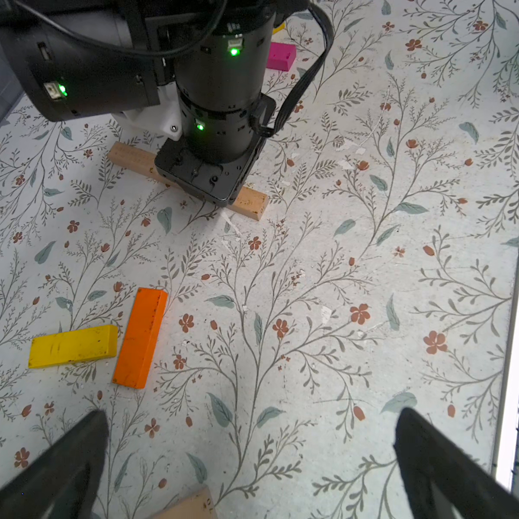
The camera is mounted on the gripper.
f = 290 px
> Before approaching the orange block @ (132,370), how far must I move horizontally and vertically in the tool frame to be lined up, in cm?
left: 11.0 cm; down: 12.4 cm
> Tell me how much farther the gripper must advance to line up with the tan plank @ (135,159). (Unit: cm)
31.5 cm
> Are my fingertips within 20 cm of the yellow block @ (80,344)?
no
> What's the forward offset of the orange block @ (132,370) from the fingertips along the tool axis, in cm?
13.8 cm
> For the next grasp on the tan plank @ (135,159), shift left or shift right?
left
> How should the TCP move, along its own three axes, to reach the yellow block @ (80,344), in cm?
left: 16.9 cm; down: 11.7 cm; forward: 16.2 cm
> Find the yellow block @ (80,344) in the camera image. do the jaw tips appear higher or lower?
lower
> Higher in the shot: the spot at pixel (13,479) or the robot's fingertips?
the robot's fingertips
